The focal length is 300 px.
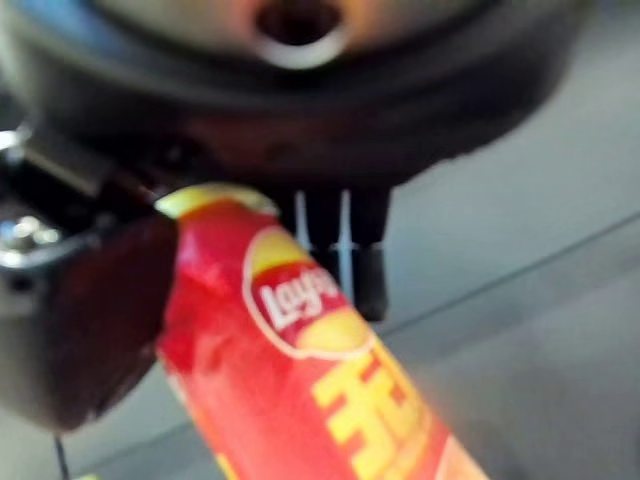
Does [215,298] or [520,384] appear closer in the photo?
[215,298]

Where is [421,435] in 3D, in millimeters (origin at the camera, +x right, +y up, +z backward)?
(25, -46, -75)

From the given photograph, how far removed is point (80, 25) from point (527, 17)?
2.62 inches

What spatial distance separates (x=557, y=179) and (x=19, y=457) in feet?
2.380

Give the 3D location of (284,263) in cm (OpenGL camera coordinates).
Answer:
(-0.9, -0.4, -8.1)

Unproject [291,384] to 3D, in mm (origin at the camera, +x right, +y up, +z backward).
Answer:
(-6, -31, -71)

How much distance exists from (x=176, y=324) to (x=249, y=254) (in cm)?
2.6

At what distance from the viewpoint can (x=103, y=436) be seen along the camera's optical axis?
1.229ft

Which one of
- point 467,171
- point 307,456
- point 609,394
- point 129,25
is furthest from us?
point 467,171

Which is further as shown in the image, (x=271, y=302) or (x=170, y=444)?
(x=170, y=444)

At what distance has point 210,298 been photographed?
74 millimetres

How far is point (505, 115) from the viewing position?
61mm

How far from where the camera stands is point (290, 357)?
0.073 metres

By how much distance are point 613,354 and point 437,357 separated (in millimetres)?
128

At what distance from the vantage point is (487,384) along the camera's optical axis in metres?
0.252

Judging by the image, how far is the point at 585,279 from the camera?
9.78 inches

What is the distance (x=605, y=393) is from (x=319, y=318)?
0.905 ft

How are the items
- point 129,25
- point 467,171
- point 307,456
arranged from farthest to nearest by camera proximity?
1. point 467,171
2. point 307,456
3. point 129,25

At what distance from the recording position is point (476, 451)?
0.243 metres

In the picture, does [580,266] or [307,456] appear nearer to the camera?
[307,456]

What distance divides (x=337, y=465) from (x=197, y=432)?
0.336 metres

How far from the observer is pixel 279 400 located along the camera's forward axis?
0.070 m

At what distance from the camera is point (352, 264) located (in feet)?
0.421
